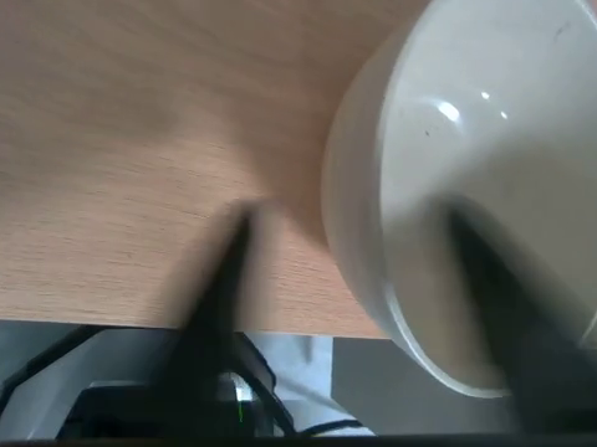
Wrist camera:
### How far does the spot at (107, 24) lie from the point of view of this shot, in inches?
About 4.6 inches

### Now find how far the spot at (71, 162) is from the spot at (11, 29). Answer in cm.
About 3.5 centimeters

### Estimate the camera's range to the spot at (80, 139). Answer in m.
About 0.115 meters

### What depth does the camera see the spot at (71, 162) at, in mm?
About 114 millimeters

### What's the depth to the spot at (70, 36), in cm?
About 11.4 centimeters

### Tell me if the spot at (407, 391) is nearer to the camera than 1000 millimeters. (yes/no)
Yes

